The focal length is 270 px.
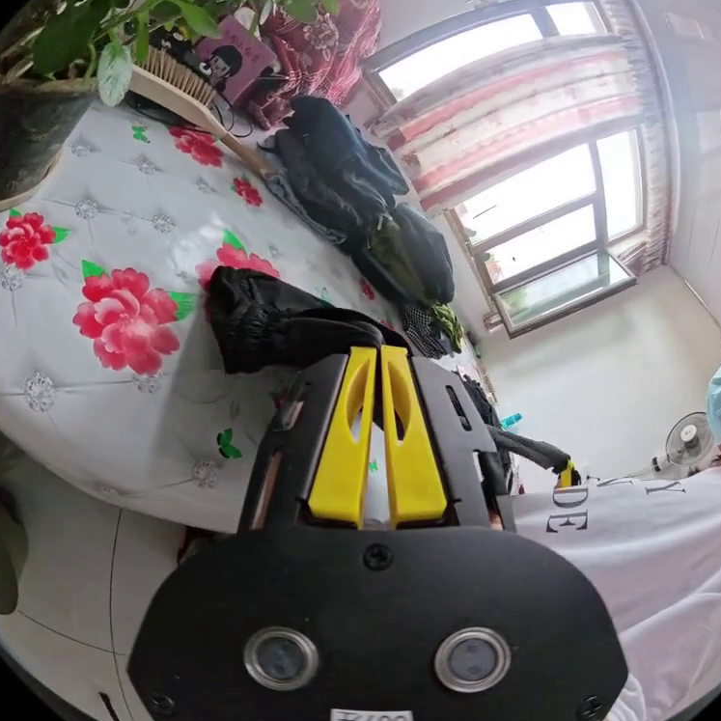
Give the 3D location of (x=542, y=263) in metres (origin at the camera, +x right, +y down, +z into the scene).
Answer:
(1.932, -1.018, 2.366)

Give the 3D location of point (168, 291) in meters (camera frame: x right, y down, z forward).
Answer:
(-0.235, -0.079, 0.279)

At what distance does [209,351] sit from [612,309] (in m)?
3.433

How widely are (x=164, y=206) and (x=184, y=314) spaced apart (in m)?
0.177

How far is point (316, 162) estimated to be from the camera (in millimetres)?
516

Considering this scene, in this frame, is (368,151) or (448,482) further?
(368,151)

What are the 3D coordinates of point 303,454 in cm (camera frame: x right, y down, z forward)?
(-1.7, 2.7, 7.5)

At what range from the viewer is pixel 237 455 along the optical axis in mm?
285

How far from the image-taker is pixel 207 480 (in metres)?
0.242

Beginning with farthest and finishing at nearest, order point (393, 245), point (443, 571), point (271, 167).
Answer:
point (393, 245) > point (271, 167) > point (443, 571)

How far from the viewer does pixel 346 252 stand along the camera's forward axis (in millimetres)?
783

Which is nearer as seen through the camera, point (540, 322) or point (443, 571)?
point (443, 571)

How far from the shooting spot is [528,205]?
1955 millimetres

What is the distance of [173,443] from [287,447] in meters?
0.231

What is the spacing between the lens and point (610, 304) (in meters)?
2.119

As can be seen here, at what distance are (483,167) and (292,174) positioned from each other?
1.540m

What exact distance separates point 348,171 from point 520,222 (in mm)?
2366

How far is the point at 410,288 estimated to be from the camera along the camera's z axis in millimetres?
855

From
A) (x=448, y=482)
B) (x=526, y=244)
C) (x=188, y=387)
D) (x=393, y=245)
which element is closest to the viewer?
(x=448, y=482)

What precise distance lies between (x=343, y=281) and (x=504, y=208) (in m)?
2.241

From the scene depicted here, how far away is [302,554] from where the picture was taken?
0.160 ft

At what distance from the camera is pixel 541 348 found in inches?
96.91

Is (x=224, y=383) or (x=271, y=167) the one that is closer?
(x=224, y=383)
